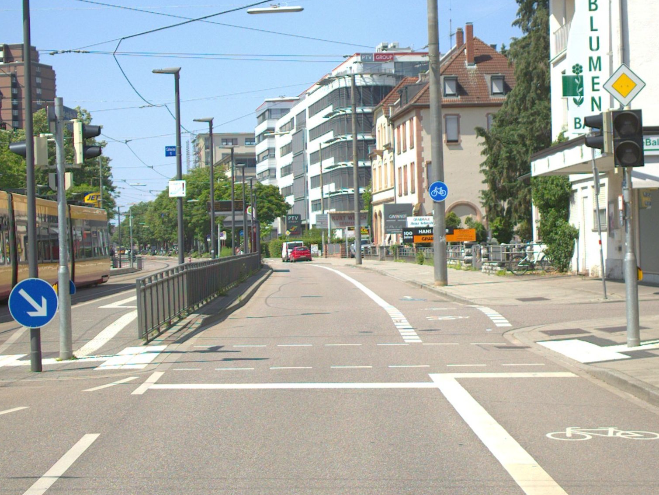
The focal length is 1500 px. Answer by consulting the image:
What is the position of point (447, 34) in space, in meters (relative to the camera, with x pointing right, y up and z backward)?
(3.57, 6.41, -45.46)

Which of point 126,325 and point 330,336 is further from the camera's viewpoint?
point 126,325

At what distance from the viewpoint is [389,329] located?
997 inches

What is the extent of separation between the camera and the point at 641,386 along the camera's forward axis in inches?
589

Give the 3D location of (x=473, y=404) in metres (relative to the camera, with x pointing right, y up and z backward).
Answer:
(1.39, -1.51, -14.49)

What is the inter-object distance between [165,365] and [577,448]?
8557 millimetres

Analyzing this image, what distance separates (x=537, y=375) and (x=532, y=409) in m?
3.60

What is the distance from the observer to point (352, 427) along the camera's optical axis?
41.6ft

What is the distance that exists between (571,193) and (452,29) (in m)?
7.30

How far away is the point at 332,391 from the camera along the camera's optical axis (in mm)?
15707

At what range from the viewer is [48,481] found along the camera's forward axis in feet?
32.3

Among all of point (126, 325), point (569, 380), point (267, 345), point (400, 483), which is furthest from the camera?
point (126, 325)

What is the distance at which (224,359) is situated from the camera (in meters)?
19.8

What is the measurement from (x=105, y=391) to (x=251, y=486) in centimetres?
661

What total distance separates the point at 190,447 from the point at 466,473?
2353mm

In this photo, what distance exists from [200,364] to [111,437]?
22.3 feet

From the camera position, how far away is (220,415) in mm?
13613

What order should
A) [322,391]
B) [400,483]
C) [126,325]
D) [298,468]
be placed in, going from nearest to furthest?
1. [400,483]
2. [298,468]
3. [322,391]
4. [126,325]

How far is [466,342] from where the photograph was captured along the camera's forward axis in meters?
22.4

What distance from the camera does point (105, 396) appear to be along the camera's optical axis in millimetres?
15385

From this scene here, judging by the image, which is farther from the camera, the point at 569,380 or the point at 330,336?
the point at 330,336

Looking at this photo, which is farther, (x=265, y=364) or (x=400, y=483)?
(x=265, y=364)

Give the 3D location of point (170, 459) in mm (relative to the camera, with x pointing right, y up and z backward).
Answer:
(-1161, -1537, -10943)
